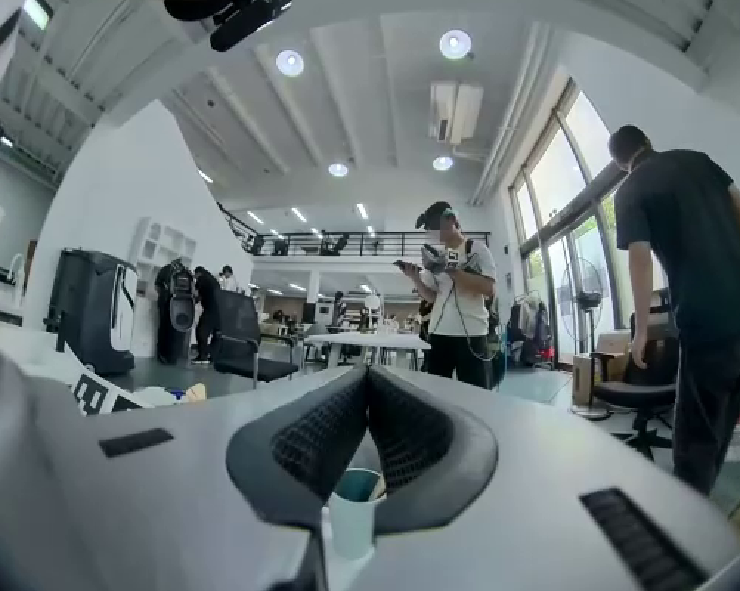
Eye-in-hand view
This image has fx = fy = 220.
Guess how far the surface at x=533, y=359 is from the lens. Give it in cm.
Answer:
360.9 cm.
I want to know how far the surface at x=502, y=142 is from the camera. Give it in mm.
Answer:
3646 mm.
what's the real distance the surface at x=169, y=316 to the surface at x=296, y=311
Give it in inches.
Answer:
231.1 in.
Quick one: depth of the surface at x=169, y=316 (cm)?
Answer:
218.0 cm.
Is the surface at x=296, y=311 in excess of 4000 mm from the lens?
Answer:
Yes.
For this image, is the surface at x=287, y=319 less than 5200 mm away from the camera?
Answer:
No.
